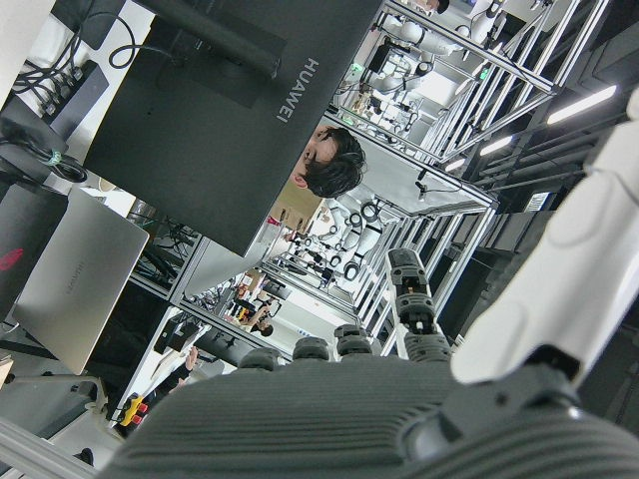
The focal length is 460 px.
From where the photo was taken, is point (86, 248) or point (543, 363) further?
point (86, 248)

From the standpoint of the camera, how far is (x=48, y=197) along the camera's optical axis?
2.654 feet

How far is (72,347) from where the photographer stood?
2.966 feet

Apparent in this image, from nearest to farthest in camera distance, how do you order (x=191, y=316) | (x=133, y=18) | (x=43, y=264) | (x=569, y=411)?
(x=569, y=411) < (x=133, y=18) < (x=43, y=264) < (x=191, y=316)

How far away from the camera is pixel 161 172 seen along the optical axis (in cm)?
73.3

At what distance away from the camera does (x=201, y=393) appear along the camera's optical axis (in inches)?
3.92

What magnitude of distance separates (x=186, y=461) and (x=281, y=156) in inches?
25.71

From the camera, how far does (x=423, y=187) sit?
2.221m

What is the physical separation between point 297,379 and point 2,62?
0.635 metres

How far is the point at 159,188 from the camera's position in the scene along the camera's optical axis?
733mm

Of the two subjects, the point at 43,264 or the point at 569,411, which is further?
the point at 43,264

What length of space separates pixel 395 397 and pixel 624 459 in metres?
0.040

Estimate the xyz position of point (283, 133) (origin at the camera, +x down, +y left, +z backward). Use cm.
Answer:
(-16.8, 5.8, -71.1)

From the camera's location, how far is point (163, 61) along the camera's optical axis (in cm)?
73.9

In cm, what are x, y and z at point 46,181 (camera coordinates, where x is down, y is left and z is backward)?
(-11.1, 49.5, -83.4)

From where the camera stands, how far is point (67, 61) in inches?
29.40

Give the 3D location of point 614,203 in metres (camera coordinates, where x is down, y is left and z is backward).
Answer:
(-0.007, -0.053, -0.082)

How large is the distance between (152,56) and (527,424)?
0.803m

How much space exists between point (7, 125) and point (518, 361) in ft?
2.532

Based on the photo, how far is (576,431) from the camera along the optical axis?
0.240 feet

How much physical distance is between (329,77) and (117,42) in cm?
41.5

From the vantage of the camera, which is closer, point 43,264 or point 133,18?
point 133,18

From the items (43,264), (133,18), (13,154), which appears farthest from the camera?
(43,264)
